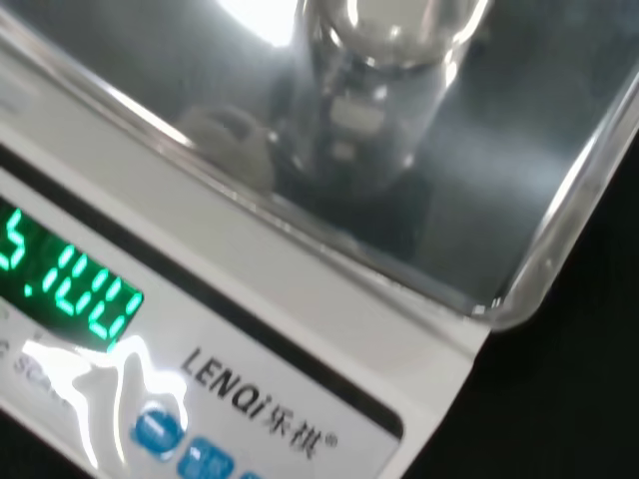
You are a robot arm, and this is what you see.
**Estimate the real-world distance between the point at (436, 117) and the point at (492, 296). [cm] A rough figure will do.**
5 centimetres

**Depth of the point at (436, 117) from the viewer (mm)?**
165 millimetres

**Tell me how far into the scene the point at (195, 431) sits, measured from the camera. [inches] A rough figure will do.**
7 inches

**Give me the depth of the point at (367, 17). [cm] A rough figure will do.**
17 centimetres

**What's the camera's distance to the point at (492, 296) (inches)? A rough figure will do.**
6 inches

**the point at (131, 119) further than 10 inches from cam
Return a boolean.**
false

